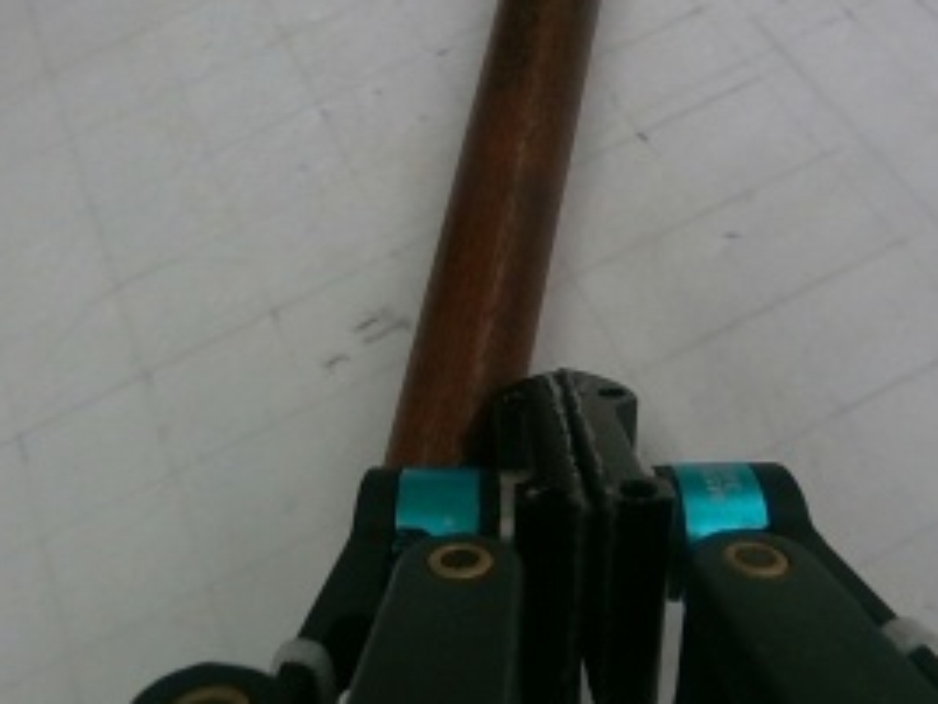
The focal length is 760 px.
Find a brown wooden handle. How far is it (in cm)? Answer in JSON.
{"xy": [488, 281], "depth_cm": 9.4}
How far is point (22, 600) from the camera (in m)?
0.115
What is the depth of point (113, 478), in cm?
12.0
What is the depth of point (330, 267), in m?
0.128
